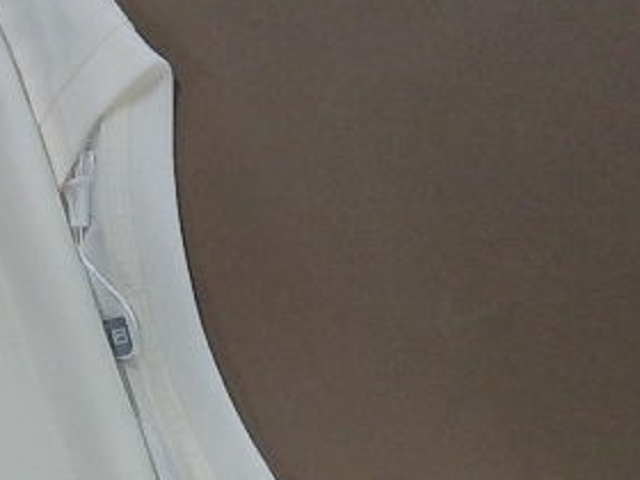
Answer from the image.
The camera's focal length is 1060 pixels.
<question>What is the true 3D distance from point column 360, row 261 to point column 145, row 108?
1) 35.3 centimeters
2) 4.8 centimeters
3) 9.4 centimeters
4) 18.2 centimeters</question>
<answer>3) 9.4 centimeters</answer>
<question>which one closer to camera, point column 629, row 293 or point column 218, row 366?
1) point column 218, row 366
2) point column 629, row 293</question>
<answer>2) point column 629, row 293</answer>
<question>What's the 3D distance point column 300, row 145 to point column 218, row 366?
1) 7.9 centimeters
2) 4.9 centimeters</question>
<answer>1) 7.9 centimeters</answer>
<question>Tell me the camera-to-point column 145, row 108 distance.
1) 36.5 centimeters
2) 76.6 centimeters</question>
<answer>1) 36.5 centimeters</answer>
